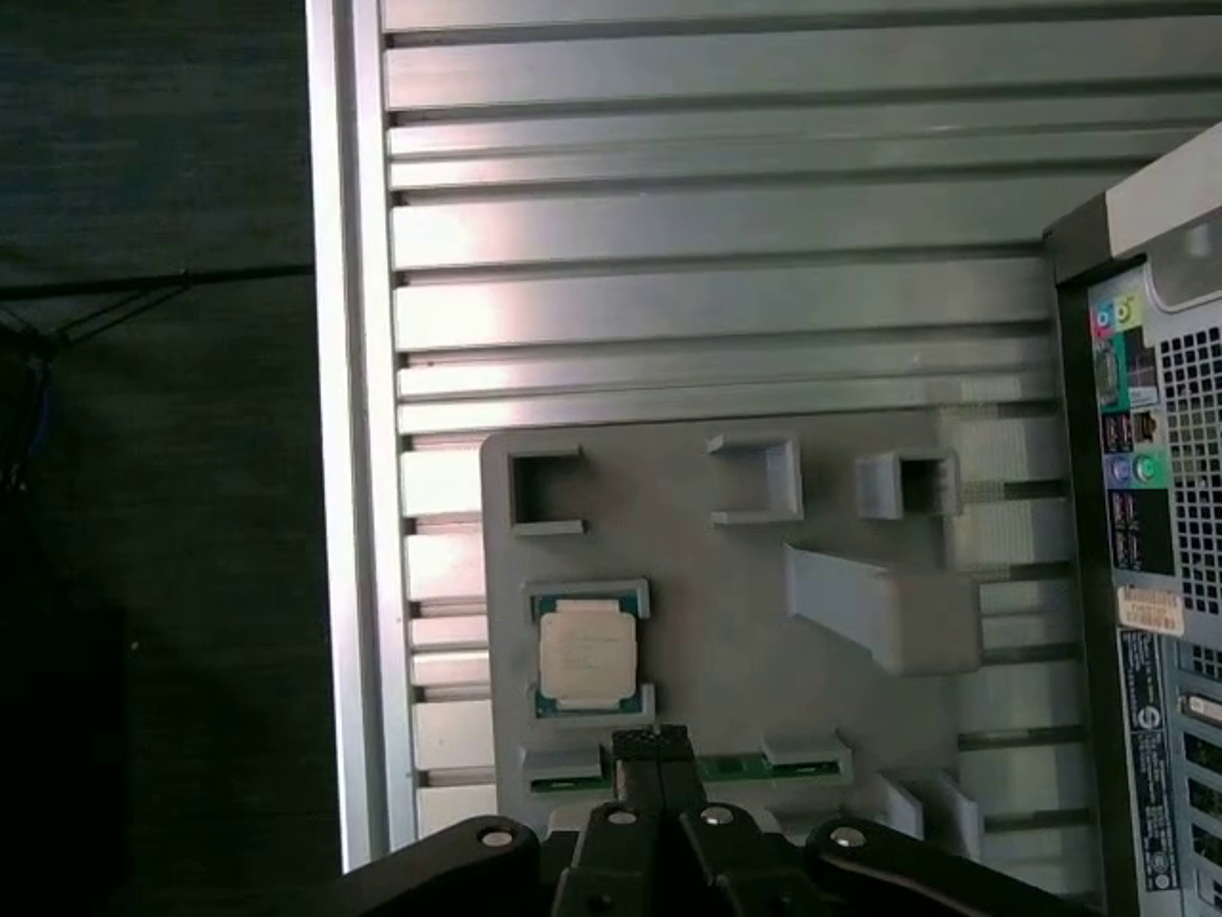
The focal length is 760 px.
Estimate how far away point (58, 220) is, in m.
1.233
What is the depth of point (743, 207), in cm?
37.2
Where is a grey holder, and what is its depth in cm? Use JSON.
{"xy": [913, 619], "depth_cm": 21.9}
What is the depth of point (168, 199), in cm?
123.6
